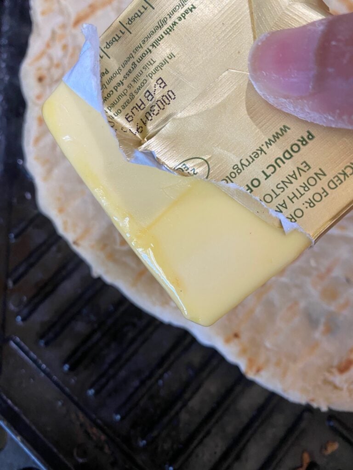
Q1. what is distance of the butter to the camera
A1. 4.9 in

